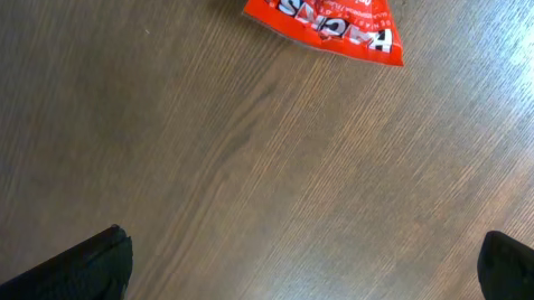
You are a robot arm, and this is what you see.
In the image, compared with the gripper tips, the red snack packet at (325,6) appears higher.
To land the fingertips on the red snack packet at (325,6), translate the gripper 13mm to the right, 37mm up and 181mm forward.
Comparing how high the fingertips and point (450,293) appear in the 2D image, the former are higher.
